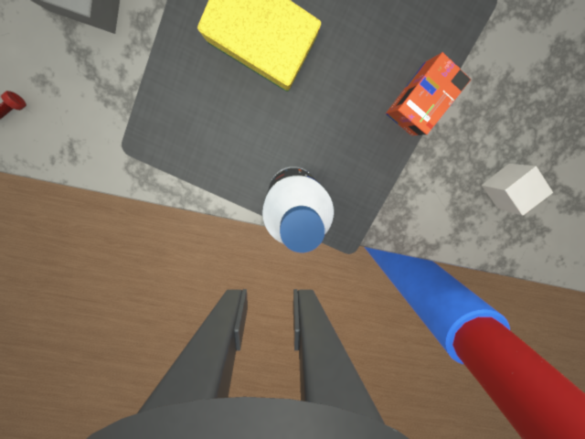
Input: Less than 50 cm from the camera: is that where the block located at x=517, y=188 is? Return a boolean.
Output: True
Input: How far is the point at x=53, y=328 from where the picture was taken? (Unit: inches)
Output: It's 43.5 in away.
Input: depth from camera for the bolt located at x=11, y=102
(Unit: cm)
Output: That's 29.1 cm.
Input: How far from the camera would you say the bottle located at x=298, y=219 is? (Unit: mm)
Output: Somewhere near 184 mm.
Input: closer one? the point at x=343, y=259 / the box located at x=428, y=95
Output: The box located at x=428, y=95, I think.
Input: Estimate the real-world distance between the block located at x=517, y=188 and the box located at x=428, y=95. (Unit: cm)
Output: Somewhere around 14.7 cm.
